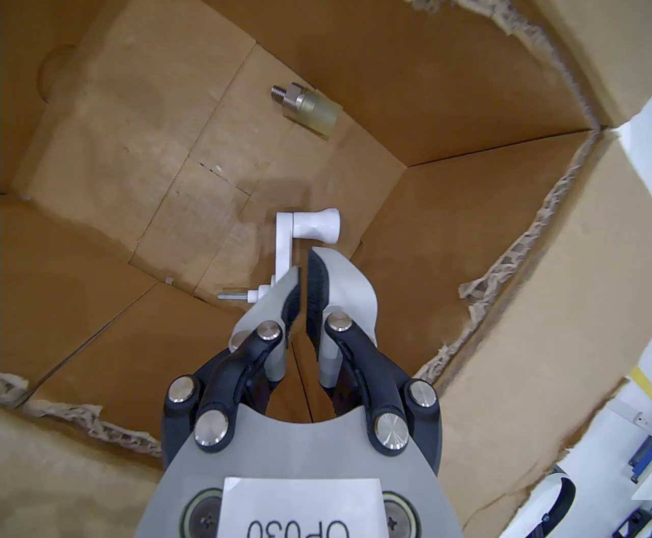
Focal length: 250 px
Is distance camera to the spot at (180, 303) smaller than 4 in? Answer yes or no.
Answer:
no
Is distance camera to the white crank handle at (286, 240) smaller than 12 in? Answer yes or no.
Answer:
yes
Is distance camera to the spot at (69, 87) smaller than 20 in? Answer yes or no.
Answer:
yes
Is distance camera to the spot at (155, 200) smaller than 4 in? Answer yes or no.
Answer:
no
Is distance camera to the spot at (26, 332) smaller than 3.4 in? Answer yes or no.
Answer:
no
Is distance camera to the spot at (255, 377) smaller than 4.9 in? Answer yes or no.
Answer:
yes
